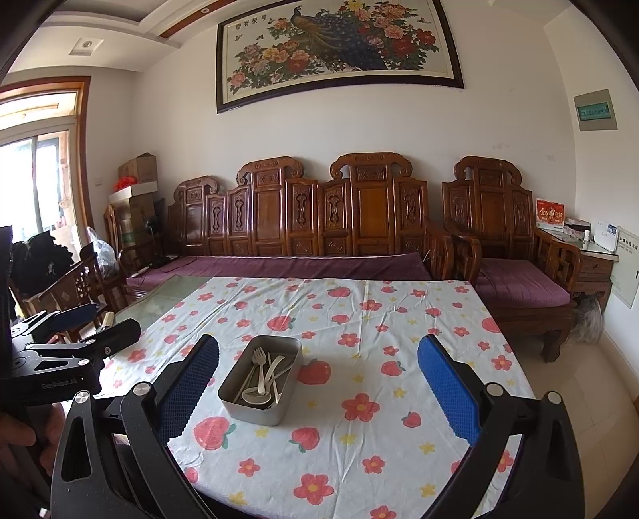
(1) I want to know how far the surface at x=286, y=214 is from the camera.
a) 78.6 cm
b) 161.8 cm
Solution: b
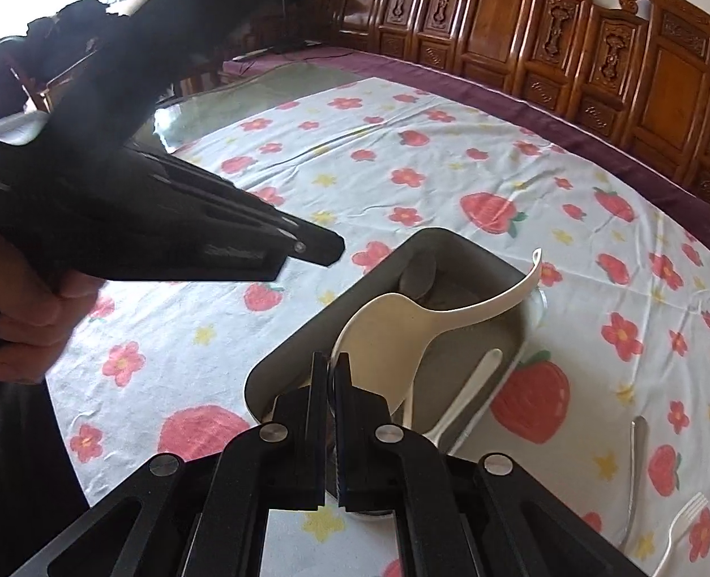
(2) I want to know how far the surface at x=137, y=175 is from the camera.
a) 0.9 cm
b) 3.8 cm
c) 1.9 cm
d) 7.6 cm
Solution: d
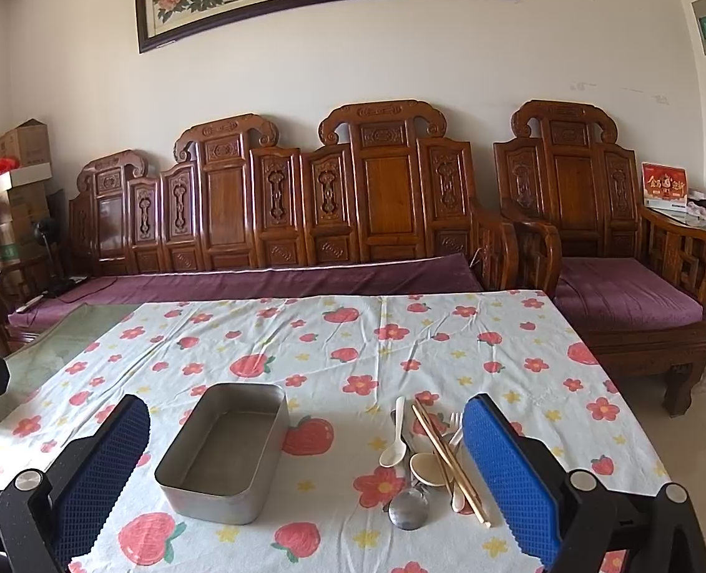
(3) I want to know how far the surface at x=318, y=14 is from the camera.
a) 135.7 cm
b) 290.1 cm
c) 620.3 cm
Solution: a
